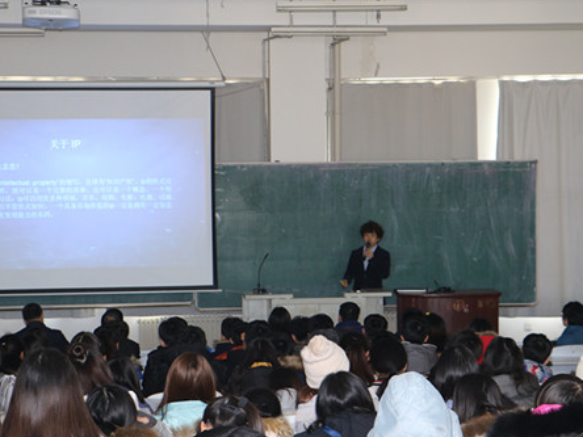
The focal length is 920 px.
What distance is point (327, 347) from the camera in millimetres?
4596

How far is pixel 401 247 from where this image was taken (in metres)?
9.01

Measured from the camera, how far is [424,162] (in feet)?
29.6

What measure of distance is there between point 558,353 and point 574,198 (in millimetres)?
3908

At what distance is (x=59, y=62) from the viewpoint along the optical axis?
9.05m

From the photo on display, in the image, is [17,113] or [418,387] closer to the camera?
[418,387]

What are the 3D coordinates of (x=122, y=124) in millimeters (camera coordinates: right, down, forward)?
(-1586, -889, 8667)

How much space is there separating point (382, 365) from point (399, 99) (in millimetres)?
5063

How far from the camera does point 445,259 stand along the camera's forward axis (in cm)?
903

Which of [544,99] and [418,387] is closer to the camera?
[418,387]

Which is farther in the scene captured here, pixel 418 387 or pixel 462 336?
pixel 462 336

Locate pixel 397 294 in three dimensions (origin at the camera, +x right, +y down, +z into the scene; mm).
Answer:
(993, 716, 8680)

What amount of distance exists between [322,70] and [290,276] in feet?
6.91

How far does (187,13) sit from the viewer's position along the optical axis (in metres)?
8.92

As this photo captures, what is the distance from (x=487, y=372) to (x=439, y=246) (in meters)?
4.41

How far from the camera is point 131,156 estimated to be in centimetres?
867

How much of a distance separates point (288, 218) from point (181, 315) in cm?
142

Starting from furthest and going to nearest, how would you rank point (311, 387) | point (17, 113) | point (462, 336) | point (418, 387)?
point (17, 113)
point (462, 336)
point (311, 387)
point (418, 387)

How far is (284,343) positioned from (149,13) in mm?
4413

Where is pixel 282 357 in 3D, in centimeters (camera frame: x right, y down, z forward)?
(-5, 80, 530)

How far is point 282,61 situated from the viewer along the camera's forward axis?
9.26 metres

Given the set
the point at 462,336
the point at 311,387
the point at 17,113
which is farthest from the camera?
the point at 17,113

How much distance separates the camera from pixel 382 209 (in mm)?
8997
